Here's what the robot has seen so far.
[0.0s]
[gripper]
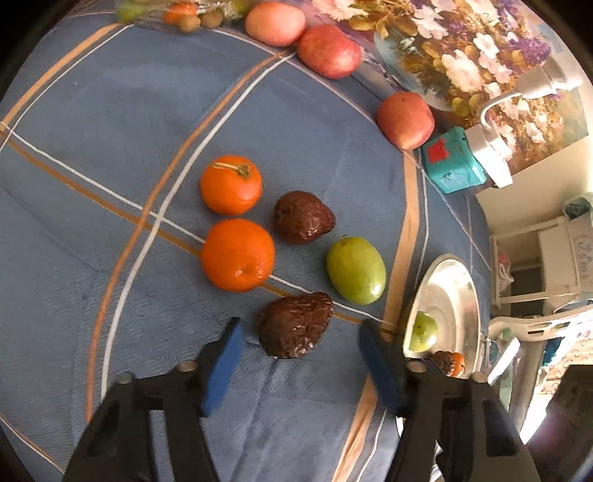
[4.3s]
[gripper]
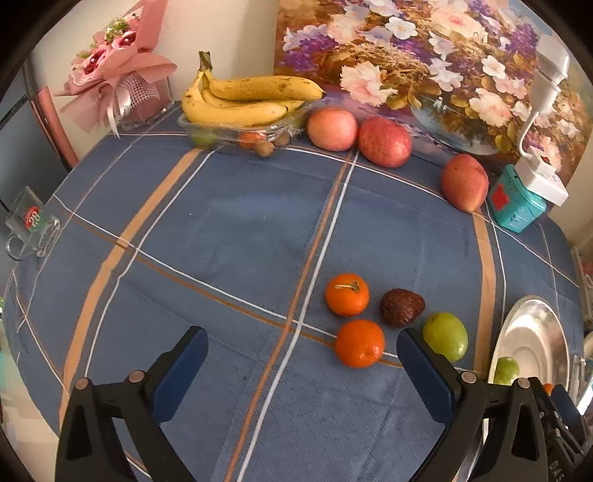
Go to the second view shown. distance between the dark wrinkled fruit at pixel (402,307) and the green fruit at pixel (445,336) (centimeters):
4.7
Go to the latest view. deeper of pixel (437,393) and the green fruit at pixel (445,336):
green fruit at pixel (445,336)
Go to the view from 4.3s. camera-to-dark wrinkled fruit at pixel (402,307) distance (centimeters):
17.1
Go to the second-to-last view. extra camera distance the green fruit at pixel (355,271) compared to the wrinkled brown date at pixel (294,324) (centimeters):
2.5
